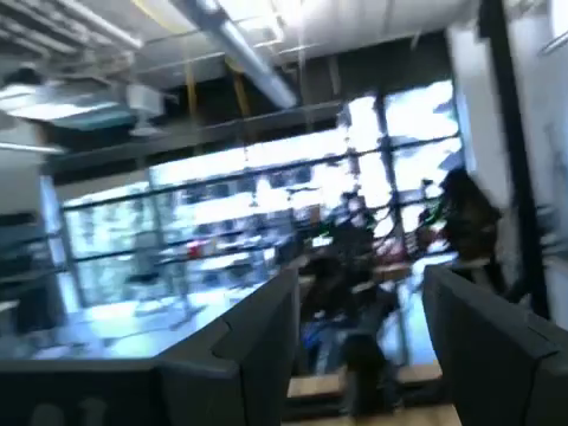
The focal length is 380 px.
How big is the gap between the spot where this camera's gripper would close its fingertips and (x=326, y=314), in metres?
0.560

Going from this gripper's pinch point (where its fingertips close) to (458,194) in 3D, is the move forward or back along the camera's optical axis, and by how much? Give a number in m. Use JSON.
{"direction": "forward", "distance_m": 2.092}

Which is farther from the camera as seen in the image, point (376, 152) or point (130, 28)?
point (376, 152)

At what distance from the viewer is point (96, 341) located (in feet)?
14.480

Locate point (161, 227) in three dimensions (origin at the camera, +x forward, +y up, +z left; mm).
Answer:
(5042, -189, 1537)

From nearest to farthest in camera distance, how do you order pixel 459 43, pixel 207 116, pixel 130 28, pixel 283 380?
pixel 283 380 → pixel 130 28 → pixel 459 43 → pixel 207 116

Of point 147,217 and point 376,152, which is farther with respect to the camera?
point 147,217

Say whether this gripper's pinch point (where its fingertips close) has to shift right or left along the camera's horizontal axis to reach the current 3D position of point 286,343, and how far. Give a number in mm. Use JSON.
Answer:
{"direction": "left", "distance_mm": 21}

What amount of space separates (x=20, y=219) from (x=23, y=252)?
41.8cm

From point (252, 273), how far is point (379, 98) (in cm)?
263.1

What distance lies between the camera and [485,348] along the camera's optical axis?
2.65 inches

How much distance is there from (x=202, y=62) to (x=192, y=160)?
1.191 m

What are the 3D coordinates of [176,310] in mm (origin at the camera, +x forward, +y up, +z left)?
(4983, -1235, 1337)

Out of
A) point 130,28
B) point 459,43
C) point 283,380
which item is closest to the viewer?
point 283,380

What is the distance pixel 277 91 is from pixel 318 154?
101.8cm

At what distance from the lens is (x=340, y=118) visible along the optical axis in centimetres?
461.1

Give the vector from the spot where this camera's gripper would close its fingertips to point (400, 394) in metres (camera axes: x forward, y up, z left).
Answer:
(0.697, -0.376, -0.232)

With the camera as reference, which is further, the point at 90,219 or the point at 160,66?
the point at 90,219

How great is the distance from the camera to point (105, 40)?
140.64 inches

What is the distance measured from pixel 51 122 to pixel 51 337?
2.602 metres

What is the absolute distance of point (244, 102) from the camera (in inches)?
190.32

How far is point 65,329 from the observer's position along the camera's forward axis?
4.985 m

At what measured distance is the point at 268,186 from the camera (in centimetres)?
478.3

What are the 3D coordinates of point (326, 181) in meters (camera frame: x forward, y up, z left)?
(4.650, 0.381, -0.521)

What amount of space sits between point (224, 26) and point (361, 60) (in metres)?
2.691

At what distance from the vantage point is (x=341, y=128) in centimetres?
461.2

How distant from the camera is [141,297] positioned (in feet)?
16.736
